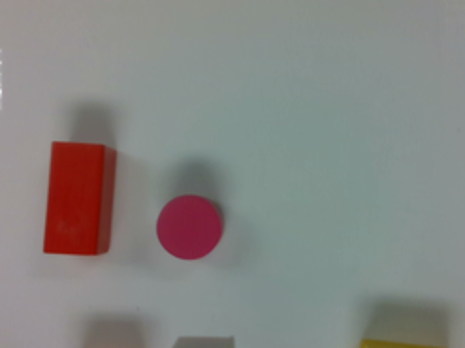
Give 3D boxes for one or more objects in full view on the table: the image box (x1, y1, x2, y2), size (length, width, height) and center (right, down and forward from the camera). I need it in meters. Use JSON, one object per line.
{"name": "red rectangular block", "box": [43, 141, 117, 256], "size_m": [0.059, 0.030, 0.026], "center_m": [-0.081, 0.014, 0.322]}

